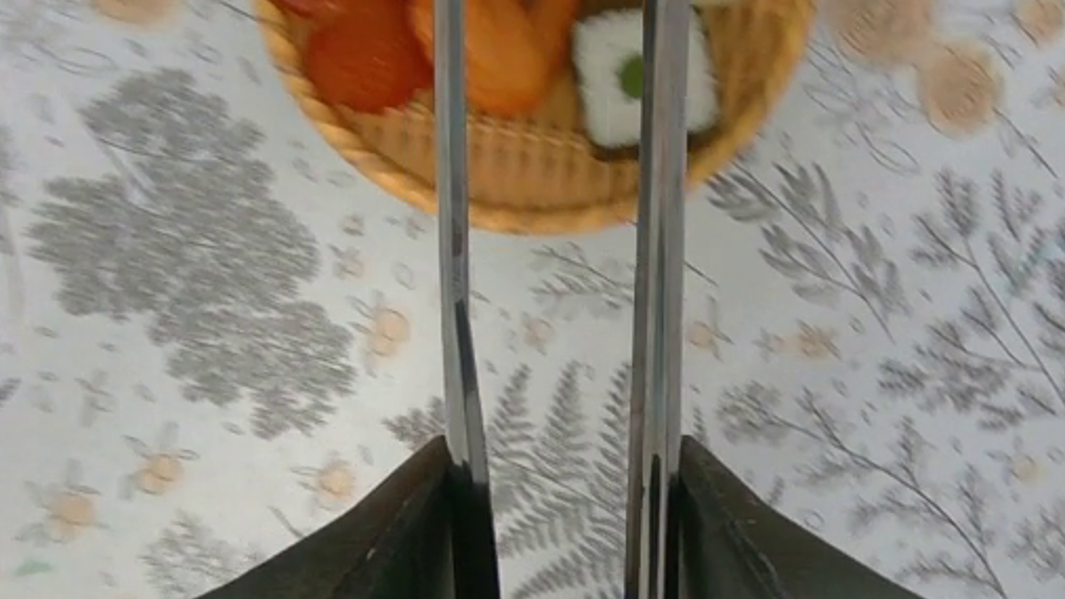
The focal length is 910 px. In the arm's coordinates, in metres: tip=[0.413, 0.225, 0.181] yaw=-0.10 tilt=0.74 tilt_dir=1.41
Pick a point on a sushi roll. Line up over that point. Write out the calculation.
Sushi roll: at (612, 32)
Spot straight below the gripper: (540, 328)
Error right in the picture ≈ 0.023 m
Error up in the picture ≈ 0.094 m
Picture right, in the arm's axes = (cos(yaw), sin(yaw)) = (cos(-0.10), sin(-0.10)) = (0.995, -0.100)
Picture up, in the arm's axes = (-sin(yaw), cos(yaw)) = (0.100, 0.995)
Move = error right × picture right + error up × picture up = 0.023 × (0.995, -0.100) + 0.094 × (0.100, 0.995) = (0.032, 0.091) m
Target = tip + move = (0.413, 0.225) + (0.032, 0.091) = (0.445, 0.316) m
Length of the move = √(0.032² + 0.091²) = 0.096 m
Already lined up (within 0.02 m)? 0.096 ≥ 0.02, so no
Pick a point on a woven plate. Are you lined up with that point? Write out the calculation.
Woven plate: at (549, 190)
Spot straight below the gripper: (540, 328)
Error right in the picture ≈ 0.003 m
Error up in the picture ≈ 0.048 m
Picture right, in the arm's axes = (cos(yaw), sin(yaw)) = (cos(-0.10), sin(-0.10)) = (0.995, -0.100)
Picture up, in the arm's axes = (-sin(yaw), cos(yaw)) = (0.100, 0.995)
Move = error right × picture right + error up × picture up = 0.003 × (0.995, -0.100) + 0.048 × (0.100, 0.995) = (0.008, 0.047) m
Target = tip + move = (0.413, 0.225) + (0.008, 0.047) = (0.421, 0.272) m
Length of the move = √(0.008² + 0.047²) = 0.048 m
Lined up (within 0.02 m)? 0.048 ≥ 0.02, so no
